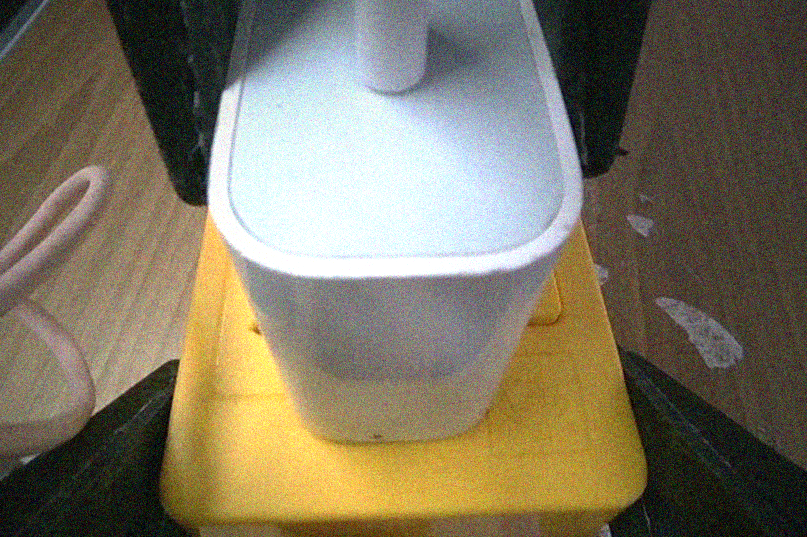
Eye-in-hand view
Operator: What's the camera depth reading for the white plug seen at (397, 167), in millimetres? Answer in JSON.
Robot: {"estimate_mm": 44}
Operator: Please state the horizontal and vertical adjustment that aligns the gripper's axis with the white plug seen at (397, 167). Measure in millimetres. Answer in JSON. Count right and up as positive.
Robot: {"right_mm": -1, "up_mm": 54}
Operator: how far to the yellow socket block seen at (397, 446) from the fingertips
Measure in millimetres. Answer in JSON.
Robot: {"estimate_mm": 24}
